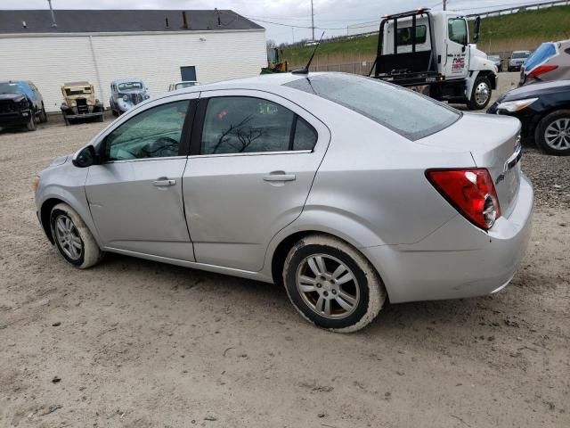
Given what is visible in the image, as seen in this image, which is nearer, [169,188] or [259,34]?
[169,188]

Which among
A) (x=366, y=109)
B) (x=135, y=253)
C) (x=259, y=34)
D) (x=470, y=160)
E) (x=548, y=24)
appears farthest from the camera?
(x=548, y=24)

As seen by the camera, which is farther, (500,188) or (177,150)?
(177,150)

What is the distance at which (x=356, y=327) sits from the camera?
294cm

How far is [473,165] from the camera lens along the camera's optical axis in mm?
2430

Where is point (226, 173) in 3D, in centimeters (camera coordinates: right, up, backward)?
(-40, 28, -309)

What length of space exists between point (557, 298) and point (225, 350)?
2.36 metres

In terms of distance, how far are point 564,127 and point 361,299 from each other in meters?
5.76

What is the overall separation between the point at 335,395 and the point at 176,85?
1795 cm

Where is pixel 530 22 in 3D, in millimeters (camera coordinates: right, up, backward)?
(32139, 25023, -59344)

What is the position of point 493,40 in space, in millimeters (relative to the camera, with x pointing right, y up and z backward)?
(25354, 21029, -55000)

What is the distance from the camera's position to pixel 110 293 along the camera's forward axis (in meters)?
3.89

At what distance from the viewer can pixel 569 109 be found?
6727 mm

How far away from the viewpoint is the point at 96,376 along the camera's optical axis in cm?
281

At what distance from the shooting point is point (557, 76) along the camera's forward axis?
8891 mm

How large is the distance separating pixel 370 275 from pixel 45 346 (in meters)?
2.30

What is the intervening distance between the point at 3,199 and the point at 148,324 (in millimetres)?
5699

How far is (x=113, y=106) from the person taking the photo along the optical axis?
23281 mm

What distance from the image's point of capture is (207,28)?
116 ft

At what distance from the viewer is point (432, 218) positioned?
2484 millimetres

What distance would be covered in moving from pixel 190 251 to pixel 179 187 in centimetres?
52

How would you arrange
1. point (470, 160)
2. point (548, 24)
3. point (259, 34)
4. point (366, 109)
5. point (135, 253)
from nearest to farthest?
point (470, 160)
point (366, 109)
point (135, 253)
point (259, 34)
point (548, 24)

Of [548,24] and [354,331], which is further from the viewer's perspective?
[548,24]
